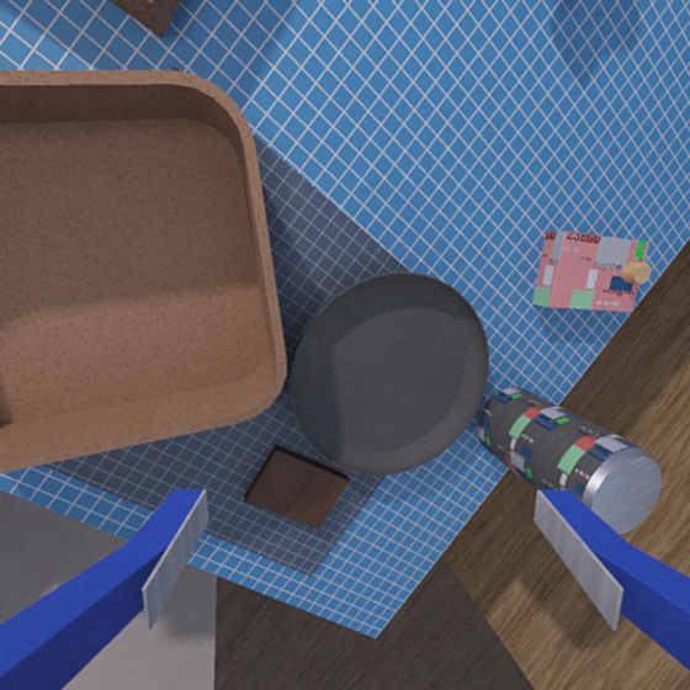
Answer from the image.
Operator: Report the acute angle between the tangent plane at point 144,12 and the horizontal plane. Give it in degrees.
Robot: 90°.
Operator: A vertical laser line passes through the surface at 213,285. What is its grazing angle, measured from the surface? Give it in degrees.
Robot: 90°.
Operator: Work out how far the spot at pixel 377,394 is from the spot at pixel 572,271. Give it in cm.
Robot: 18.9 centimeters.
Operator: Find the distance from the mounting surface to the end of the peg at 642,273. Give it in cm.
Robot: 1.1 centimeters.
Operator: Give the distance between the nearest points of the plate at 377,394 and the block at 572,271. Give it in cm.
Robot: 6.3 centimeters.
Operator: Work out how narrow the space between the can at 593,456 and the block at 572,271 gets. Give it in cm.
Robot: 7.6 centimeters.
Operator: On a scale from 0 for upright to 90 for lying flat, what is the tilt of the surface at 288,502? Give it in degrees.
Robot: 90°.
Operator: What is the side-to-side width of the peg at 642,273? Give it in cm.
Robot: 1.7 centimeters.
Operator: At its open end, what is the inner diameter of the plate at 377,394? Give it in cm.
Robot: 16.0 centimeters.
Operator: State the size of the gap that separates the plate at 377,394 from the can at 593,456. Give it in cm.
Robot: 2.0 centimeters.
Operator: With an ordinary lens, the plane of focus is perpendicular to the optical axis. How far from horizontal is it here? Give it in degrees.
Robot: 22°.
